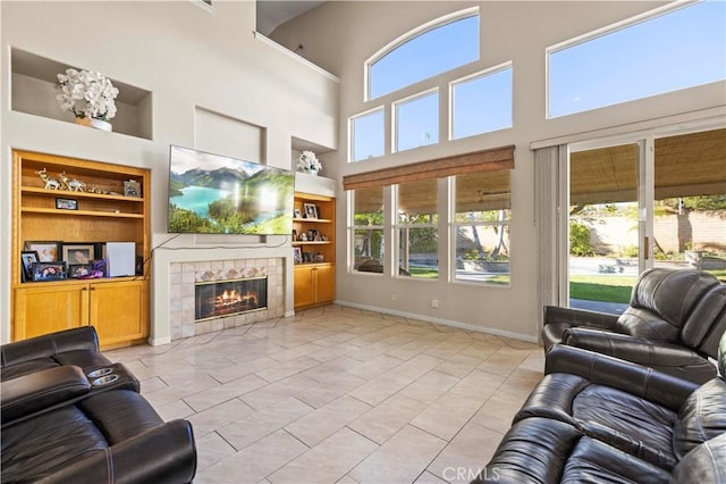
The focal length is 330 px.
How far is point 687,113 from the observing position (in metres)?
3.21

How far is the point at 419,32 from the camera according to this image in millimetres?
5352

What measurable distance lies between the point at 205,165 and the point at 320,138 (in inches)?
91.8

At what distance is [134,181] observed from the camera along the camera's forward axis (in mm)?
4043

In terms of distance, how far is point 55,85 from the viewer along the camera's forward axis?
370cm

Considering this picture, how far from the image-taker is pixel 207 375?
3.03 m

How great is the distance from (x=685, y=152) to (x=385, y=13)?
4832 millimetres

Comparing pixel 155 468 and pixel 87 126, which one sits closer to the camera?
pixel 155 468

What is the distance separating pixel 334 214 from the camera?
6383mm

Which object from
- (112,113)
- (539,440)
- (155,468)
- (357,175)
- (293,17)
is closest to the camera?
(155,468)

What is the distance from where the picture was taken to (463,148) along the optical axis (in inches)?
186

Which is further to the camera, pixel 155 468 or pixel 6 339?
pixel 6 339

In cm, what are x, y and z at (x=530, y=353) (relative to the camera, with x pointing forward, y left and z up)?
(366, -188, -125)

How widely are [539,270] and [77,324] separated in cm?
528

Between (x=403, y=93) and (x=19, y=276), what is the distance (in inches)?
211

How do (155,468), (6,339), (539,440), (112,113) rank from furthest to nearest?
(112,113)
(6,339)
(539,440)
(155,468)

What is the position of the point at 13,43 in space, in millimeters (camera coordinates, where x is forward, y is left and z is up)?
(3096, 3322, 1879)

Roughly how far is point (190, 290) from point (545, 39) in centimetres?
552

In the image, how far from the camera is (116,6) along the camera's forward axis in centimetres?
370

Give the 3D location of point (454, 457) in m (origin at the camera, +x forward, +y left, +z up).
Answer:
(1.91, -0.53, -1.26)

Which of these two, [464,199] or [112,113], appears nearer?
[112,113]

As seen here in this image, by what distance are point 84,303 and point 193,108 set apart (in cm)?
265

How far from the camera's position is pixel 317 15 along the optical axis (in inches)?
263
